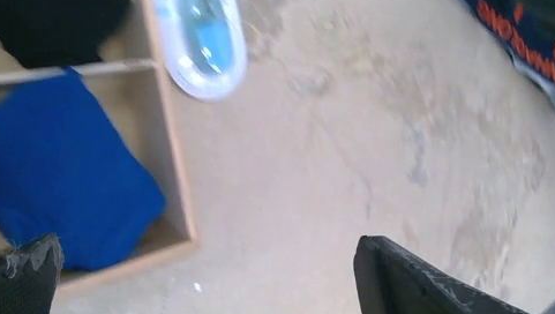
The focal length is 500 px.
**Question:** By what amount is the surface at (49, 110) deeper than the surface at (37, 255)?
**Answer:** 11 cm

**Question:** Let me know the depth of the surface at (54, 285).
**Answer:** 14 cm

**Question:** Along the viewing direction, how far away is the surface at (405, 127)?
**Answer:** 50 cm

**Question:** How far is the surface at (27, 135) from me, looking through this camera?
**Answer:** 23 cm

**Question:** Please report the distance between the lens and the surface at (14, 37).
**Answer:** 25 cm

